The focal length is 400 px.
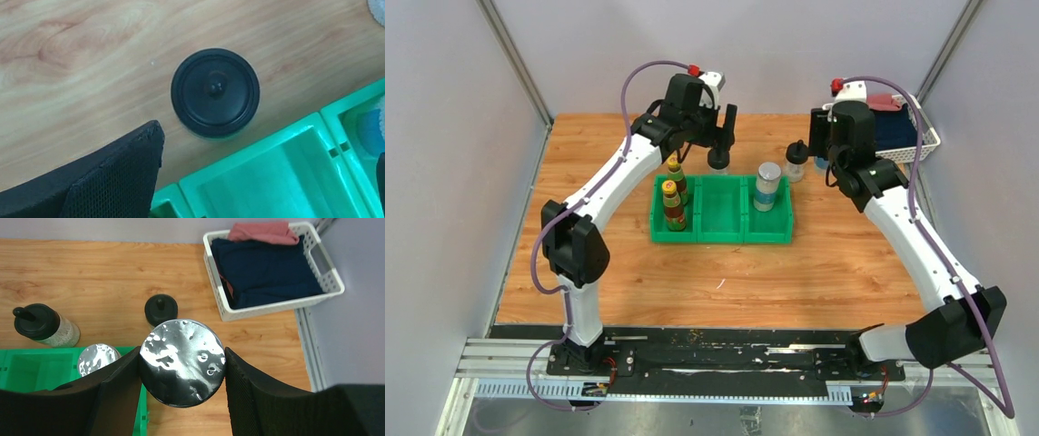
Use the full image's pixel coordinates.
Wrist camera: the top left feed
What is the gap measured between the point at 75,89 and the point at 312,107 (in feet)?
0.733

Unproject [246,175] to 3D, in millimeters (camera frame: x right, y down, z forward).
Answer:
(52, 63, 374)

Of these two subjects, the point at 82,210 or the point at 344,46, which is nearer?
the point at 82,210

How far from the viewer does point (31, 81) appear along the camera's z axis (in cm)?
39.5

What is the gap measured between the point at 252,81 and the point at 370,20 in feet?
0.627

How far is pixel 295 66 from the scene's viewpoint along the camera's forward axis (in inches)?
15.09

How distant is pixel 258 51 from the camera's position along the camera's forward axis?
387 mm

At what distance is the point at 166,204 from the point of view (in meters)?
0.325

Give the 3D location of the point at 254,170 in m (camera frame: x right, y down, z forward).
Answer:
(0.059, 0.058, 0.374)

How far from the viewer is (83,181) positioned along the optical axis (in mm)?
96

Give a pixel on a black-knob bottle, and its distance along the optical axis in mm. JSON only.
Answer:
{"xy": [215, 90], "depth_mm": 274}

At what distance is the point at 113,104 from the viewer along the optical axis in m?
0.389

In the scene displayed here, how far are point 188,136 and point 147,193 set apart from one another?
0.798 feet

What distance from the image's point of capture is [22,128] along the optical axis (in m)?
0.391

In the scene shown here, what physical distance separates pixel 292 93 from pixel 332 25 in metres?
0.081

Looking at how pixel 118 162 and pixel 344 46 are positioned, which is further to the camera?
pixel 344 46

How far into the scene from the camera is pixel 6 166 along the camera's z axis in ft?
1.275

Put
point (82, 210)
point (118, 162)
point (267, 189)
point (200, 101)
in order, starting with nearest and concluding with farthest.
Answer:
point (82, 210)
point (118, 162)
point (200, 101)
point (267, 189)
